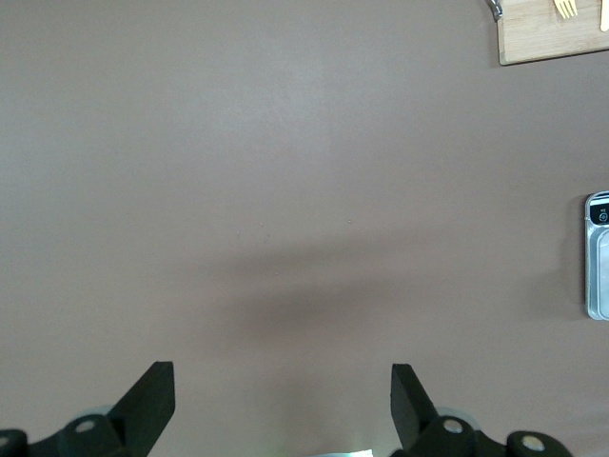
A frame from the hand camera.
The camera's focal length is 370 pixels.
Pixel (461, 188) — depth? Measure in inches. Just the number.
21.7
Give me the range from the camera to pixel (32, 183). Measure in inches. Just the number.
21.5
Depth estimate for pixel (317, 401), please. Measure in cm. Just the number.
61.8
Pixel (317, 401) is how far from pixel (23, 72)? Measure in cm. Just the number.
66.7
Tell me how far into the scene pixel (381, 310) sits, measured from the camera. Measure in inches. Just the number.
23.1
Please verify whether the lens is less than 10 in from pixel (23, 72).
no
